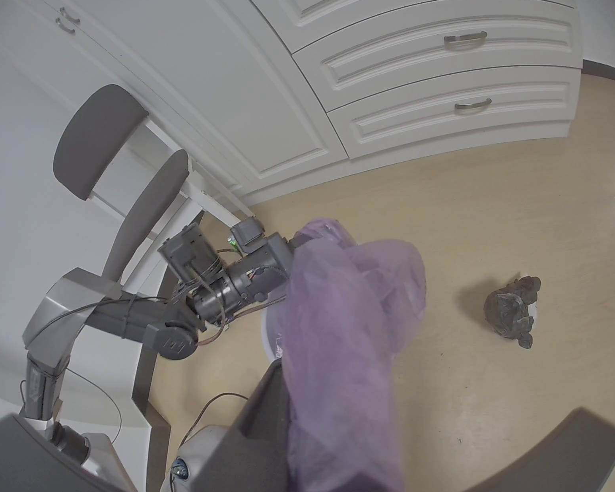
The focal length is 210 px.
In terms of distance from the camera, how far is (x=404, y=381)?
0.369m

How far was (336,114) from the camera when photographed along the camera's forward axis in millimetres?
524

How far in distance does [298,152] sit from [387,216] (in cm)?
35.4

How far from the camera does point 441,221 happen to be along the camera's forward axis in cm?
49.4

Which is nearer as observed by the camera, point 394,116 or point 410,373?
point 410,373

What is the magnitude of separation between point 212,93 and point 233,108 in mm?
76

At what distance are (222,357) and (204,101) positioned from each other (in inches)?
32.90

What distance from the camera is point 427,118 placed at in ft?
1.586

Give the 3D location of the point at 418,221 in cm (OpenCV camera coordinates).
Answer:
(30.4, -6.8, 52.8)

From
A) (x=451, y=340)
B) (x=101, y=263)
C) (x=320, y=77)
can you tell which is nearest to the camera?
(x=451, y=340)

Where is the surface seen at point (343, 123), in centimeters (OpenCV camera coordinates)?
(10.7, -35.3, 54.6)

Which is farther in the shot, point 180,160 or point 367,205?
point 367,205

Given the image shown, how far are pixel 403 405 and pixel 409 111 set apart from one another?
70.9 cm

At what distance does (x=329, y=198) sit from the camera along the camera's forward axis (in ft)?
2.430

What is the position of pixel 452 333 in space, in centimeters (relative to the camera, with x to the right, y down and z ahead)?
(31.0, 18.0, 36.7)

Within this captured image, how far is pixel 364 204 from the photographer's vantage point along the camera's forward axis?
2.129 feet

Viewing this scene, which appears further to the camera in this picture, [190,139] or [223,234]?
[223,234]

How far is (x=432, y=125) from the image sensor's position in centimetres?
49.5

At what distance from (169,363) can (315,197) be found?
100.7 cm

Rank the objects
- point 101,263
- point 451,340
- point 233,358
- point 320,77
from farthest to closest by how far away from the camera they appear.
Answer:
point 101,263
point 233,358
point 320,77
point 451,340

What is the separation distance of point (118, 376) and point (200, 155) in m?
1.091

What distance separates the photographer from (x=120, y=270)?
0.348m

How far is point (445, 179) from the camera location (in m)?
0.541
